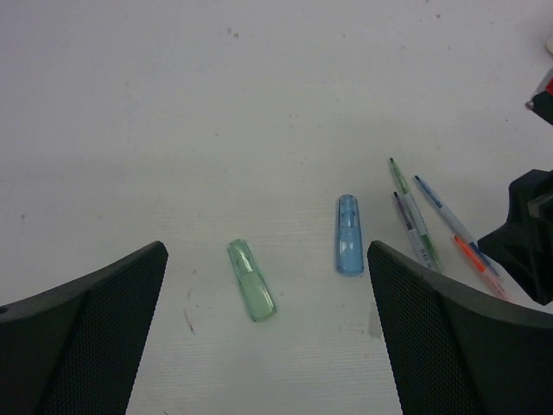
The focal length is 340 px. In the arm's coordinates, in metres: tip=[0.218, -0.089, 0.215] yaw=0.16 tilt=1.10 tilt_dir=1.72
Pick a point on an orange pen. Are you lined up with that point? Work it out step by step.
Orange pen: pixel (488, 277)
Spot straight below the gripper: (266, 285)
Error right in the image ≈ 0.238 m
Error up in the image ≈ 0.008 m
Image right, in the arm's axes = (cos(yaw), sin(yaw)) = (cos(0.16), sin(0.16)) = (0.987, 0.159)
Image up, in the arm's axes = (-sin(yaw), cos(yaw)) = (-0.159, 0.987)
Move = error right × image right + error up × image up = 0.238 × (0.987, 0.159) + 0.008 × (-0.159, 0.987) = (0.234, 0.046) m
New position = tip + move = (0.218, -0.089) + (0.234, 0.046) = (0.452, -0.043) m
Length of the move = √(0.234² + 0.046²) = 0.238 m
Lined up (within 0.02 m)? 0.238 ≥ 0.02, so no
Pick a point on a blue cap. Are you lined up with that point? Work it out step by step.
Blue cap: pixel (350, 264)
Spot straight below the gripper: (266, 285)
Error right in the image ≈ 0.085 m
Error up in the image ≈ 0.021 m
Image right, in the arm's axes = (cos(yaw), sin(yaw)) = (cos(0.16), sin(0.16)) = (0.987, 0.159)
Image up, in the arm's axes = (-sin(yaw), cos(yaw)) = (-0.159, 0.987)
Move = error right × image right + error up × image up = 0.085 × (0.987, 0.159) + 0.021 × (-0.159, 0.987) = (0.081, 0.034) m
New position = tip + move = (0.218, -0.089) + (0.081, 0.034) = (0.299, -0.055) m
Length of the move = √(0.081² + 0.034²) = 0.088 m
Lined up (within 0.02 m)? 0.088 ≥ 0.02, so no
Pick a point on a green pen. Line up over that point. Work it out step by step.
Green pen: pixel (402, 183)
Spot straight below the gripper: (266, 285)
Error right in the image ≈ 0.151 m
Error up in the image ≈ 0.110 m
Image right, in the arm's axes = (cos(yaw), sin(yaw)) = (cos(0.16), sin(0.16)) = (0.987, 0.159)
Image up, in the arm's axes = (-sin(yaw), cos(yaw)) = (-0.159, 0.987)
Move = error right × image right + error up × image up = 0.151 × (0.987, 0.159) + 0.110 × (-0.159, 0.987) = (0.132, 0.133) m
New position = tip + move = (0.218, -0.089) + (0.132, 0.133) = (0.350, 0.044) m
Length of the move = √(0.132² + 0.133²) = 0.187 m
Lined up already (within 0.02 m)? 0.187 ≥ 0.02, so no
